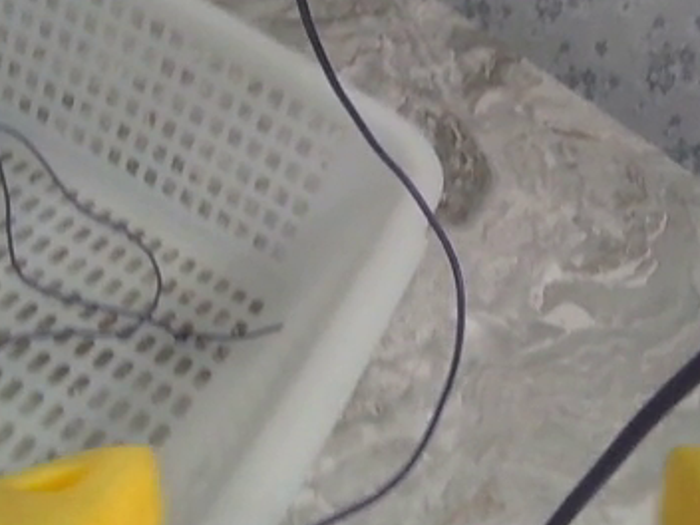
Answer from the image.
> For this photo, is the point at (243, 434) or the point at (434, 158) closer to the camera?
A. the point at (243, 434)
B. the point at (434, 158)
A.
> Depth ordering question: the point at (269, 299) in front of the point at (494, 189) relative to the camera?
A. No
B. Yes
B.
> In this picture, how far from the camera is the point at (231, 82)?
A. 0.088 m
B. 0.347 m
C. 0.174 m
B.
